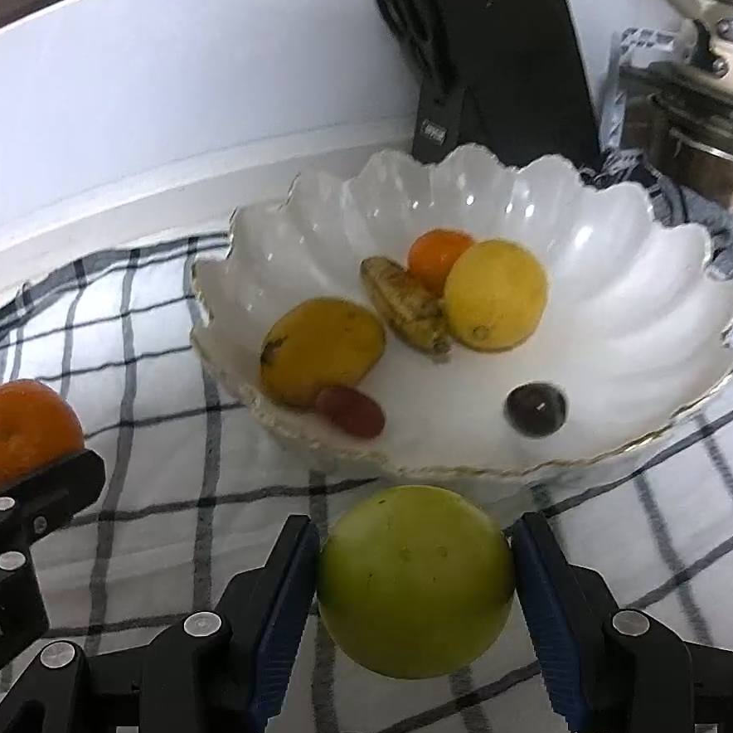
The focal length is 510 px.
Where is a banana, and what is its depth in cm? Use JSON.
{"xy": [408, 307], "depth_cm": 27.0}
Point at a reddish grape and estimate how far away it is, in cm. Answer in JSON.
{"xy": [354, 408], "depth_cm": 22.6}
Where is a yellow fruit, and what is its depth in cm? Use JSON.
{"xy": [325, 352], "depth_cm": 23.3}
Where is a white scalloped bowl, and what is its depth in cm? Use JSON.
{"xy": [657, 286], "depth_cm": 27.9}
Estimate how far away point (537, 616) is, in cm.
9.2
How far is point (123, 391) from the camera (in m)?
0.28
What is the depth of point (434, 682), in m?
0.17
